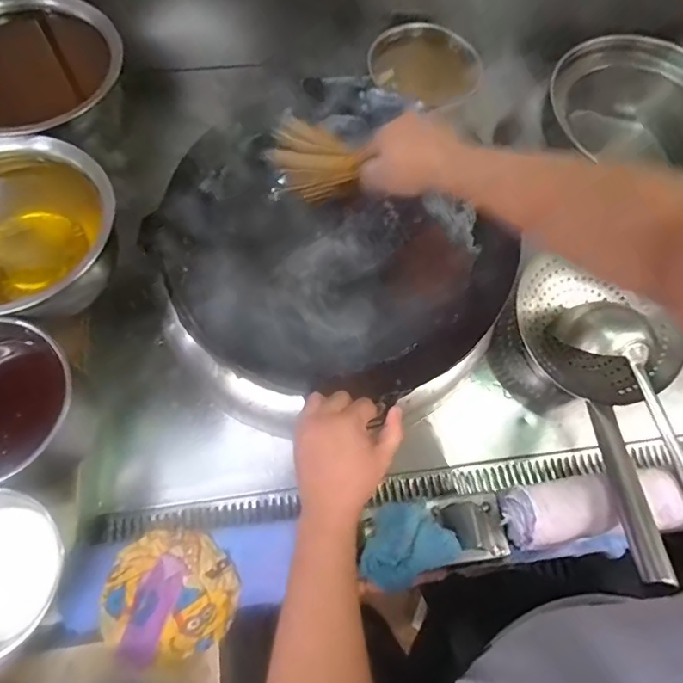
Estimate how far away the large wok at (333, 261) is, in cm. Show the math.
Opposite edges: (216, 128), (428, 383)
Actual size ≈ 45.0 cm
Size in pixels = √((428 - 216)² + (383 - 128)²) = 332 px
Focal length ≈ 480 px
Depth = focal length × actual size / size in pixels = 480 × 45.0 / 332 = 65.1 cm
